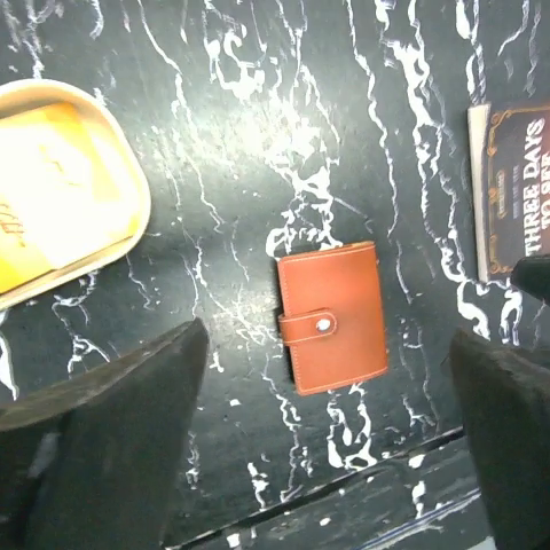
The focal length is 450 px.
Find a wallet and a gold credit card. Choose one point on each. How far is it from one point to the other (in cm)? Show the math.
Wallet: at (332, 327), depth ~ 32.9 cm
Gold credit card: at (49, 206), depth ~ 26.2 cm
Gap in the image plane ~ 18.4 cm
Depth gap = 32.9 - 26.2 = 6.7 cm
Distance = sqrt(gap in the image plane**2 + depth gap**2) = sqrt(18.4**2 + 6.7**2) = 19.6 cm
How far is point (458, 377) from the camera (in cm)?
13.9
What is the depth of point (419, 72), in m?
0.344
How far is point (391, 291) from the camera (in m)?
0.364
